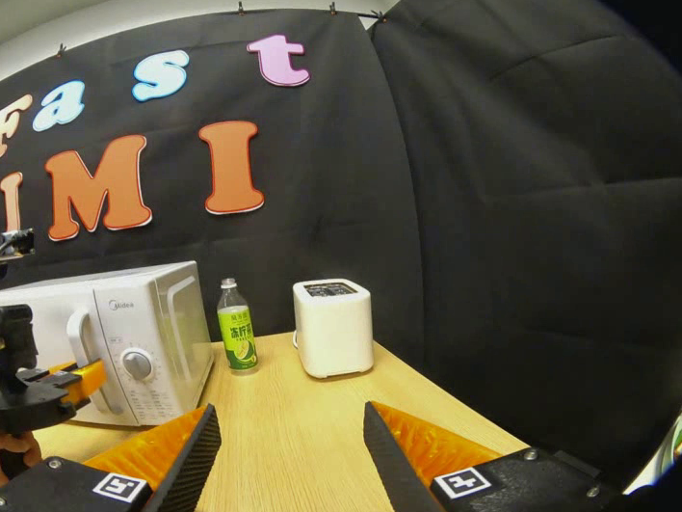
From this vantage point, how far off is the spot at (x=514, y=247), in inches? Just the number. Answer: 25.1
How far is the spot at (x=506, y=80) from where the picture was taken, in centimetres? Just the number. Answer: 55.6
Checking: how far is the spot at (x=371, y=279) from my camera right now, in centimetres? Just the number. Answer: 86.6
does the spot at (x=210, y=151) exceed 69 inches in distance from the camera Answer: Nope.
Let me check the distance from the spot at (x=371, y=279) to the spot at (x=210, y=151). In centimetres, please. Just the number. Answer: 59.6
